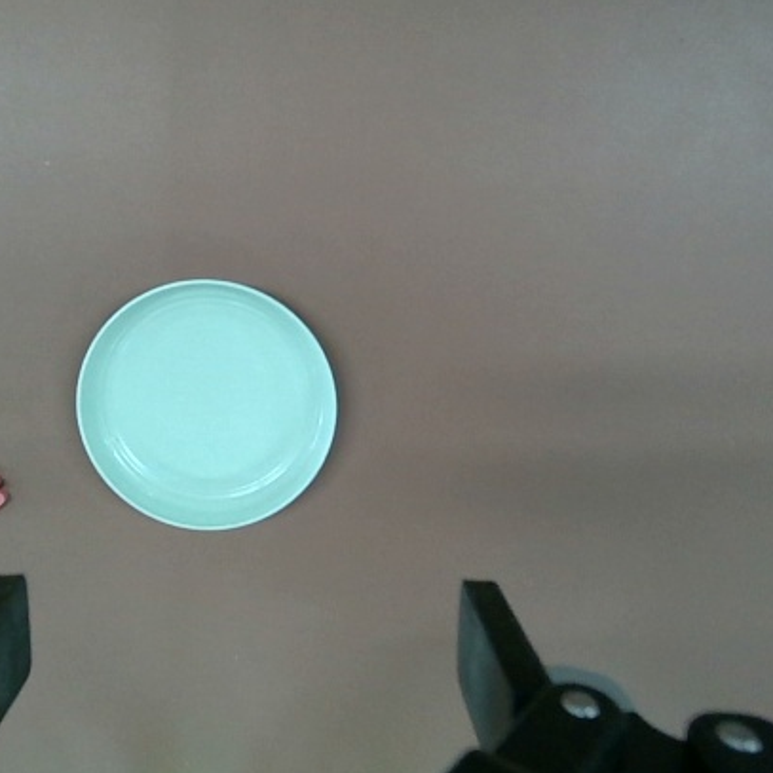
Query: How far ahead of your fingertips is the mint-green plate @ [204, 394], counting only the way the gripper faces? Use a full sentence.
Result: The forward distance from the fingertips along the gripper's pointing direction to the mint-green plate is 16.3 in.
Query: how far is the mint-green plate off the gripper centerline, left or right? Use a full sentence.
Result: Lining my fingers up with the mint-green plate takes a sideways move of 2.4 in left.
